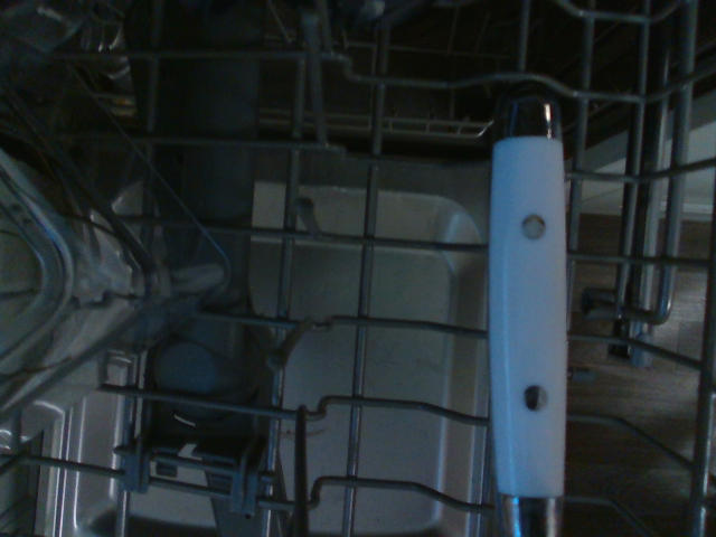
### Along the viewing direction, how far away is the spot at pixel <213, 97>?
Depth: 25.7 centimeters.

